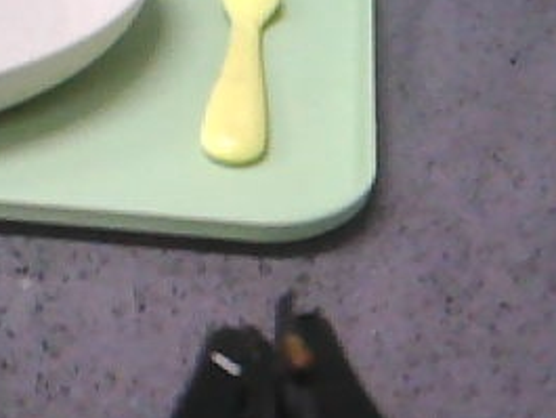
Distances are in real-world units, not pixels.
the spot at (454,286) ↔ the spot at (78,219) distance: 11 centimetres.
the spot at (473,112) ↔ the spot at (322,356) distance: 29 centimetres.
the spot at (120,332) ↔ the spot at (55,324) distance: 2 centimetres.
